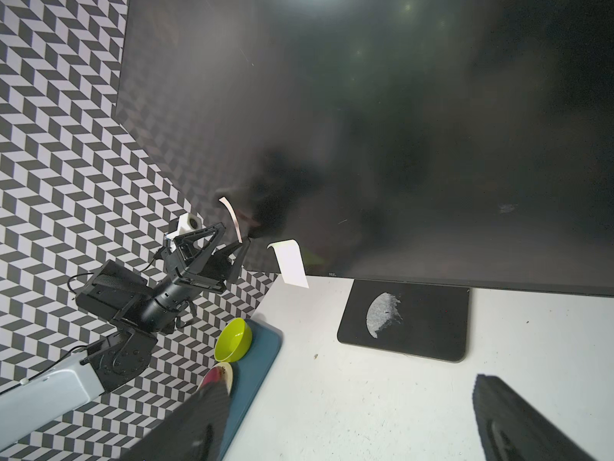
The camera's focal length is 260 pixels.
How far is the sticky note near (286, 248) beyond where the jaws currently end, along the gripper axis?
around 26.7 centimeters
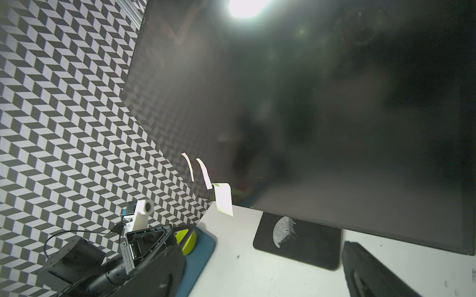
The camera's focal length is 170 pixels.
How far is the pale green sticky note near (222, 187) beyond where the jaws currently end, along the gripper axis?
around 23.3 centimeters
